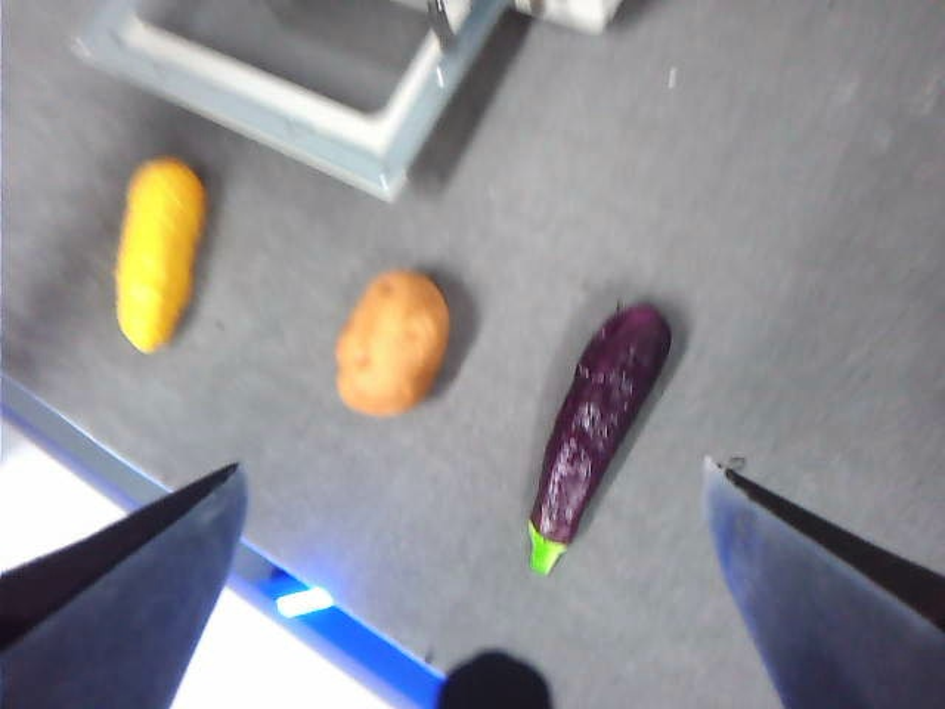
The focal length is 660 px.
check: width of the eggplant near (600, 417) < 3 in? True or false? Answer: true
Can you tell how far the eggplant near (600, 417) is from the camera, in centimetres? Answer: 37.4 cm
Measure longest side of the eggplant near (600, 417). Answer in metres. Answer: 0.144 m
